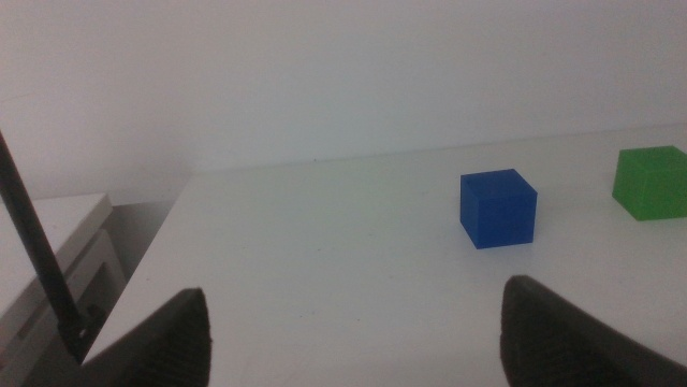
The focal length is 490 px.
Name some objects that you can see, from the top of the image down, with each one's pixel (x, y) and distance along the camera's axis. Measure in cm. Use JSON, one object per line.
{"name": "green cube", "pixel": [651, 183], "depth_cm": 44.1}
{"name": "blue cube", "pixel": [497, 208], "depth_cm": 42.1}
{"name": "white cabinet", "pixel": [87, 258], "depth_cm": 57.1}

